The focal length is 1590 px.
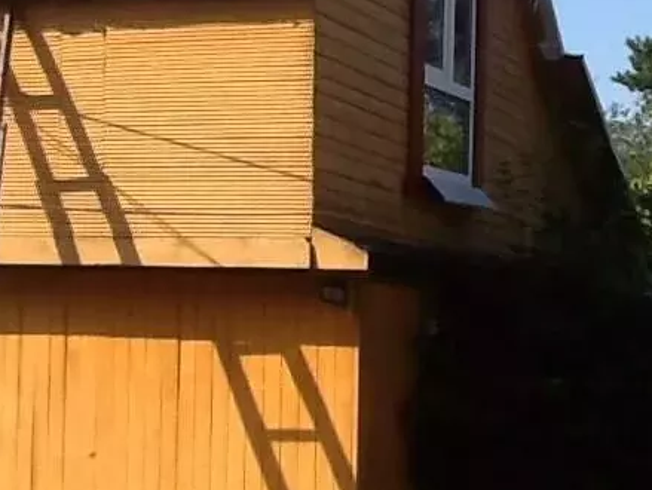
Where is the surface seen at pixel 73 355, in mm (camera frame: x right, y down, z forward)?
(-1449, 636, 9050)

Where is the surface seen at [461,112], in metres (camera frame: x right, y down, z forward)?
(0.89, -0.87, 10.57)

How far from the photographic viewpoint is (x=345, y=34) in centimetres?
873

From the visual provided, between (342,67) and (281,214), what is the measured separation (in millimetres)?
958

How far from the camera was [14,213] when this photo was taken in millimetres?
8905

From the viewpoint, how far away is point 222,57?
851 centimetres

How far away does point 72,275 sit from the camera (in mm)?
9056

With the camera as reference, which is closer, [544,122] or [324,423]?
[324,423]

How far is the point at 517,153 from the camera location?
38.2 feet

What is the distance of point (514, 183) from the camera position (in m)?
11.4

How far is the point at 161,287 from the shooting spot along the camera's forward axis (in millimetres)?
8821

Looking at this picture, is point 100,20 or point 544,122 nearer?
point 100,20

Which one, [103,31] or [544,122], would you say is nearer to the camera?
[103,31]

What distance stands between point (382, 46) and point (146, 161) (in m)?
1.61

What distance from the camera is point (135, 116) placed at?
28.5ft

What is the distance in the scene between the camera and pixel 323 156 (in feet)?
27.7

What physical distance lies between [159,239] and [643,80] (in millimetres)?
16851

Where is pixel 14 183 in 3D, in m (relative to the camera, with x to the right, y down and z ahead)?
(-1.77, -0.35, 8.93)

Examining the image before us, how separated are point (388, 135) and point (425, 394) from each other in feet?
5.10

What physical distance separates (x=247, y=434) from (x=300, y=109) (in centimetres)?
179

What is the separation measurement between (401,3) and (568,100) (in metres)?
3.33
